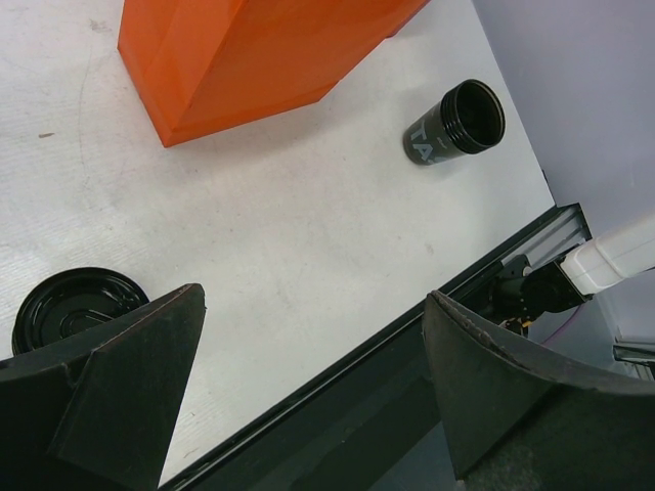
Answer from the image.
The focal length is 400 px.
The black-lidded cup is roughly 71 millimetres across.
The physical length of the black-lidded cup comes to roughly 134 millimetres.
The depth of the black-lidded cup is 496 millimetres.
